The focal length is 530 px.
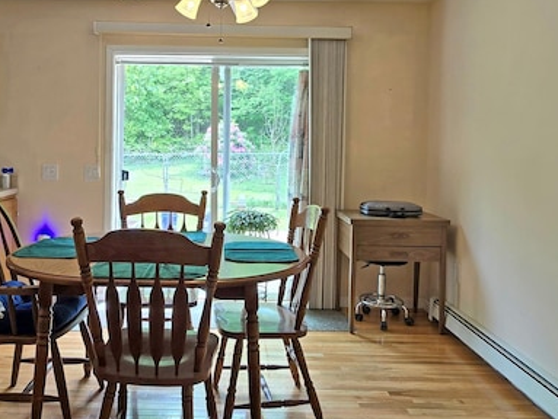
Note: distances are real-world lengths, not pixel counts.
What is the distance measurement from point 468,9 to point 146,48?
228 cm

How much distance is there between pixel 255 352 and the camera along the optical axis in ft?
7.13

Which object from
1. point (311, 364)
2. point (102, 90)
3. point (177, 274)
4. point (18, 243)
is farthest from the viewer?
point (102, 90)

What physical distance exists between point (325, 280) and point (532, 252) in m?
1.65

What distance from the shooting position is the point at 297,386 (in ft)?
9.27

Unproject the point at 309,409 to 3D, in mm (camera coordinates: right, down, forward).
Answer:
(133, 933, 2605)

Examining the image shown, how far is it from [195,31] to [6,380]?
8.72 ft

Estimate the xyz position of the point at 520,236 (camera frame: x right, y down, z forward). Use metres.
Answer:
(1.25, 0.13, 2.92)

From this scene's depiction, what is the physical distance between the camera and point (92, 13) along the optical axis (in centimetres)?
381

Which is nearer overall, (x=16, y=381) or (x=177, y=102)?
(x=16, y=381)

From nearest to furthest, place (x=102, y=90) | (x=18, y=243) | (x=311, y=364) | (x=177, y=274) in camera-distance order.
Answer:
(x=177, y=274)
(x=18, y=243)
(x=311, y=364)
(x=102, y=90)

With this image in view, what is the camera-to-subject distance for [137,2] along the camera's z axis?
382 cm

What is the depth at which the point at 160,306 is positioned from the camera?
71.1 inches

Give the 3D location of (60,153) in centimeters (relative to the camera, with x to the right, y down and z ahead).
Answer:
(-169, -43, 391)

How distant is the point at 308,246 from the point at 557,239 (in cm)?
115

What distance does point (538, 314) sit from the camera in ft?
9.12

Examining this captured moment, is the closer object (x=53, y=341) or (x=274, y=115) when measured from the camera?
(x=53, y=341)

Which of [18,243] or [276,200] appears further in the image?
[276,200]

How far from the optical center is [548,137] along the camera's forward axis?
2624mm

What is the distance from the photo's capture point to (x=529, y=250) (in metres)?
2.84

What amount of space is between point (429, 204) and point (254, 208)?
134 centimetres

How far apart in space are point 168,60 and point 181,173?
899 mm

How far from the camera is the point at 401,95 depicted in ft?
13.5
